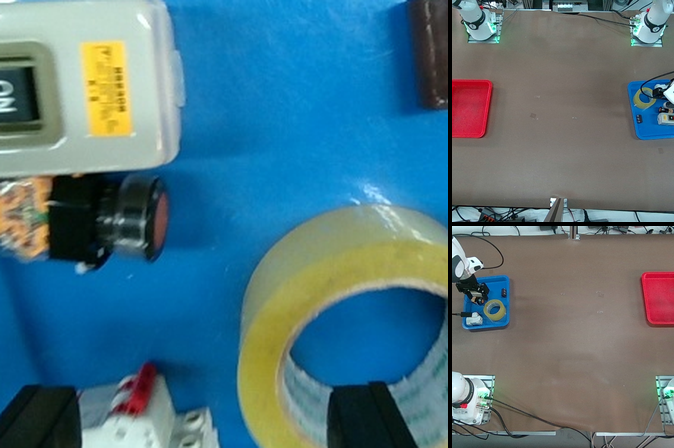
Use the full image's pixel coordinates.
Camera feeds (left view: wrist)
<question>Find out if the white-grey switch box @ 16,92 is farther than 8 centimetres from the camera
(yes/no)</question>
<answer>yes</answer>
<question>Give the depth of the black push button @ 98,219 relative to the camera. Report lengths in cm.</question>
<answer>21.8 centimetres</answer>
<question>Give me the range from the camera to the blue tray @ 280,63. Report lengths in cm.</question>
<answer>22.7 centimetres</answer>
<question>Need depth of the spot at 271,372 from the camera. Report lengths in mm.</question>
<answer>217 millimetres</answer>
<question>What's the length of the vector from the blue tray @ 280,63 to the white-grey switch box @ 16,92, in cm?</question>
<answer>10.3 centimetres</answer>
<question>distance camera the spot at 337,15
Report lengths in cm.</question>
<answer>22.0 centimetres</answer>
